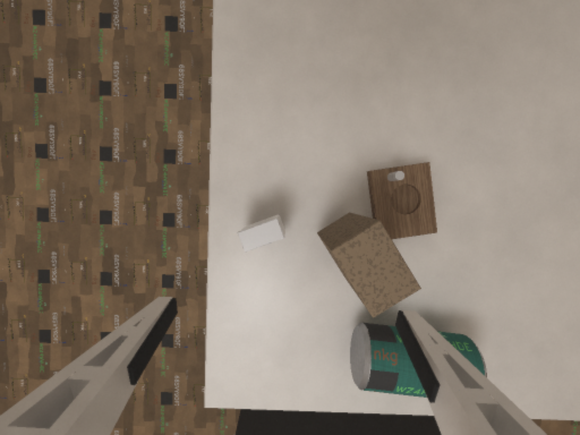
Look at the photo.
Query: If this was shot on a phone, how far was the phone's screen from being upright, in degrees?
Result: 86 degrees.
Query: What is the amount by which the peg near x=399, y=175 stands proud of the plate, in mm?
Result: 24 mm.
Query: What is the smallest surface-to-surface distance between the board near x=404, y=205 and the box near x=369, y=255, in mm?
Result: 9 mm.
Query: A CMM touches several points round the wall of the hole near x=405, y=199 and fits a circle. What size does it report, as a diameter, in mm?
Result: 34 mm.
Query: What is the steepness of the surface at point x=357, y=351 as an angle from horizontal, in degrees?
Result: 90 degrees.
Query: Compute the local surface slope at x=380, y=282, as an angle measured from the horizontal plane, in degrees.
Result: 0 degrees.
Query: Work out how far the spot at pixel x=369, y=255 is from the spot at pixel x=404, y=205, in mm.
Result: 133 mm.
